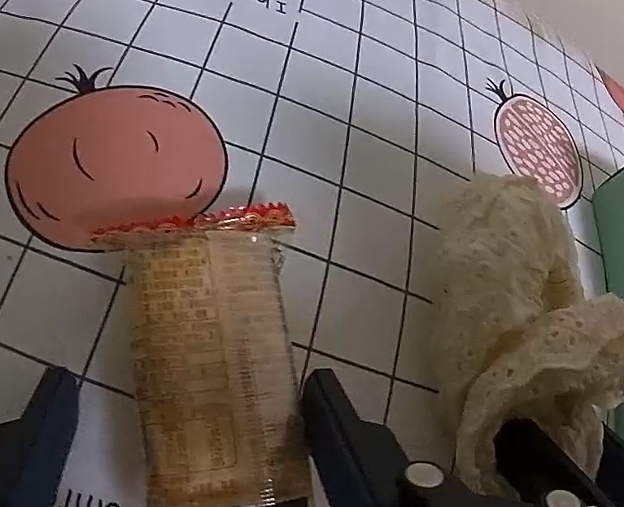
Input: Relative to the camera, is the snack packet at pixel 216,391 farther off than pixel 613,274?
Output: No.
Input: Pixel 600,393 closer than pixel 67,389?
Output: No.
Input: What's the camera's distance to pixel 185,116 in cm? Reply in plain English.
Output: Around 16.1 cm.
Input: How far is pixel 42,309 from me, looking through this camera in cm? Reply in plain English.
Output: 12.0 cm, roughly.
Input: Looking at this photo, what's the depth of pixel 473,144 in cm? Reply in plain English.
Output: Close to 21.0 cm.
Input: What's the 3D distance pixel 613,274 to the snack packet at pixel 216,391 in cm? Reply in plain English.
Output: Looks like 19.6 cm.
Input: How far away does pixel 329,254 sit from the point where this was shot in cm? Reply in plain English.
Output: Somewhere near 16.0 cm.
